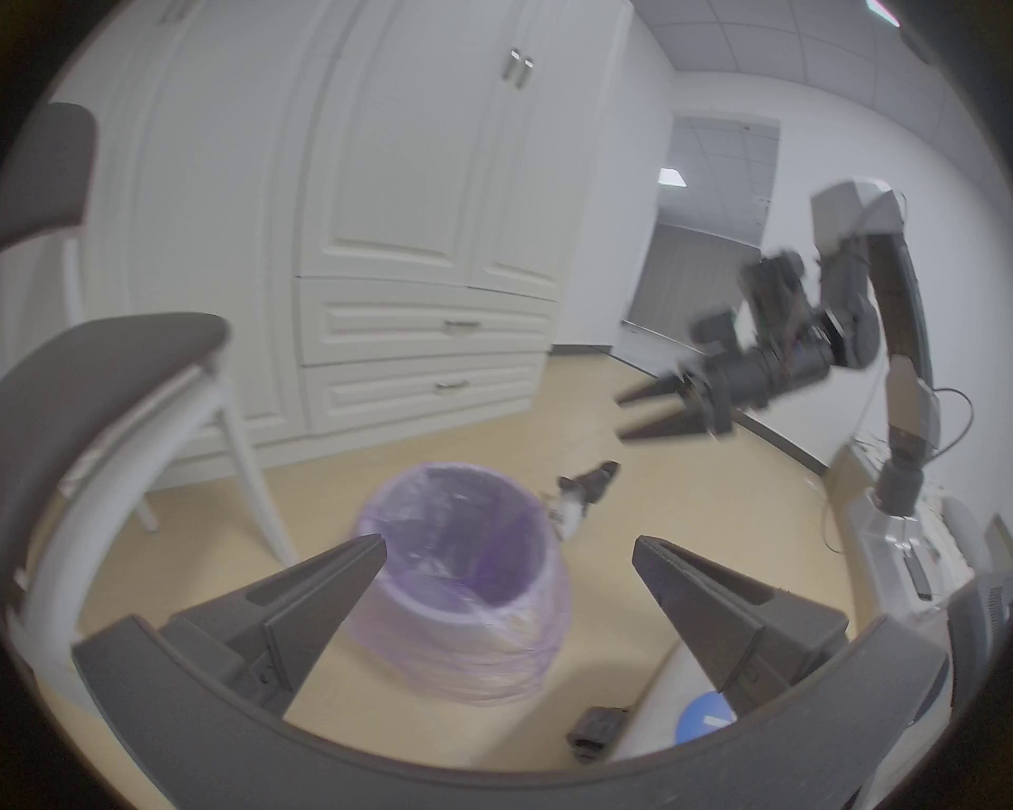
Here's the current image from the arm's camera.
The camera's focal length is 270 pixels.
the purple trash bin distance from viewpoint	237 millimeters.
